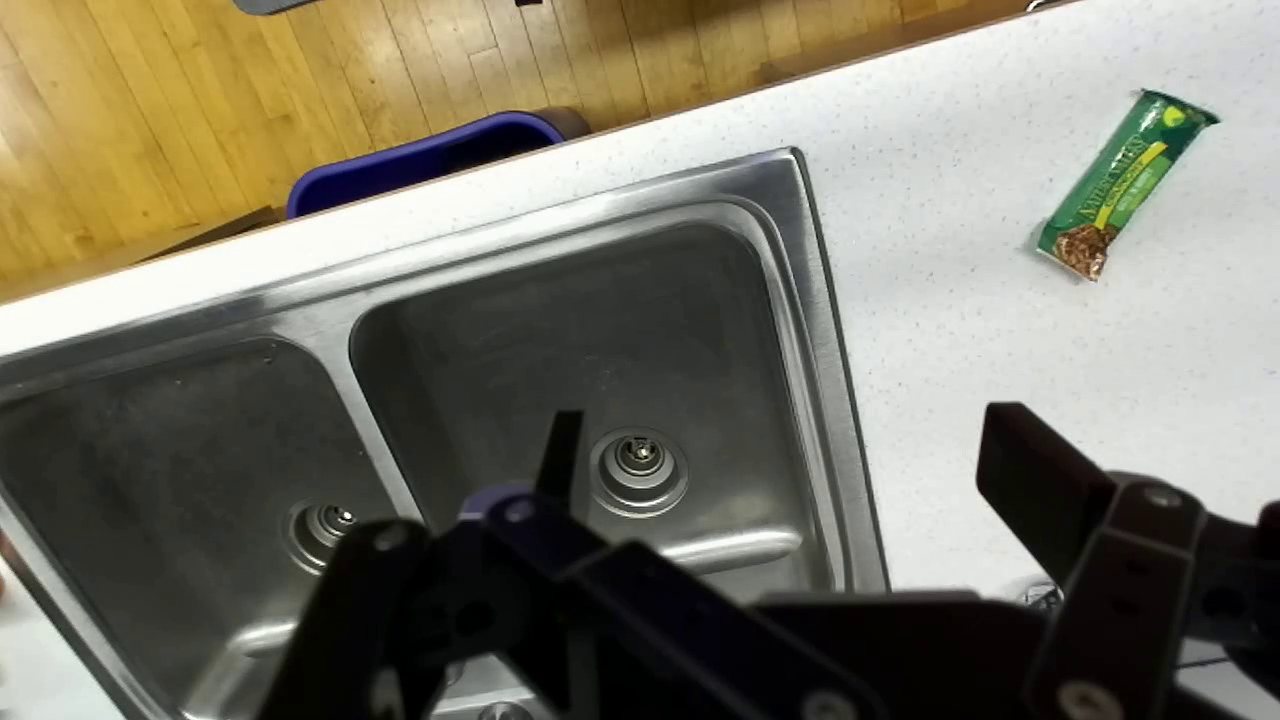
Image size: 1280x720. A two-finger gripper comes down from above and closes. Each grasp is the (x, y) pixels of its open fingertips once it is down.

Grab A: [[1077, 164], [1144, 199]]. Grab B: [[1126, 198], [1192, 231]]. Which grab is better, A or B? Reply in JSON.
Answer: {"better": "A", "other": "finger_hits_object"}

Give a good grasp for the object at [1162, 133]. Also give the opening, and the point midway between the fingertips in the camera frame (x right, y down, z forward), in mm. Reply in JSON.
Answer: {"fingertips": [[1074, 148], [1157, 199]], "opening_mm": 76, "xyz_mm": [338, -128, 526]}

